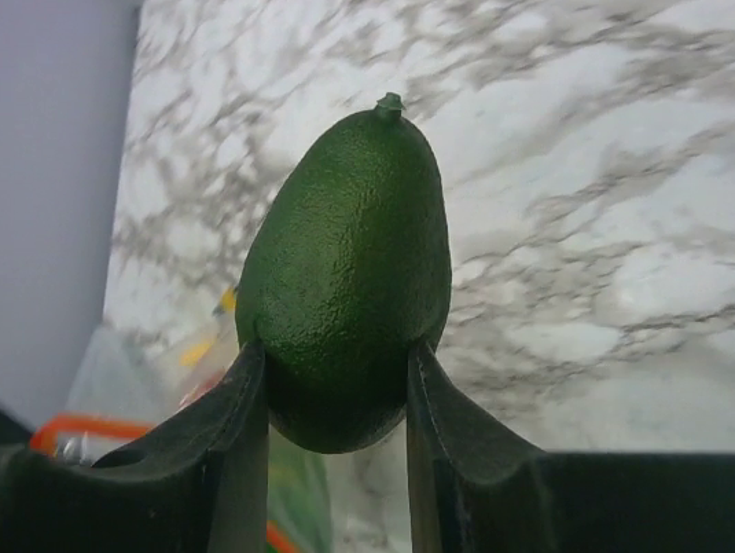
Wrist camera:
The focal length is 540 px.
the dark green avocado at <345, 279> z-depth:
4.8 inches
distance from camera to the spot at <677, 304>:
12.3 inches
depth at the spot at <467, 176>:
16.2 inches
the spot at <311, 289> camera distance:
4.9 inches
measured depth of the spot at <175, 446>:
2.9 inches
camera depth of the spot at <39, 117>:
29.4 inches
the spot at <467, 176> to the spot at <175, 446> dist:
14.5 inches
